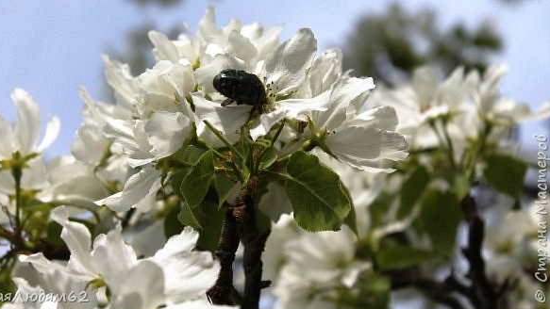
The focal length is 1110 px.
- How long is the white flower petal located at (366, 144) physically, in centimetres? A rough figure will do. Return JSON.
- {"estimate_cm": 2}
- What is the depth value of the cluster of white flowers located at (456, 108), in centimetres? A rough figure will do. Return JSON.
- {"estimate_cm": 44}
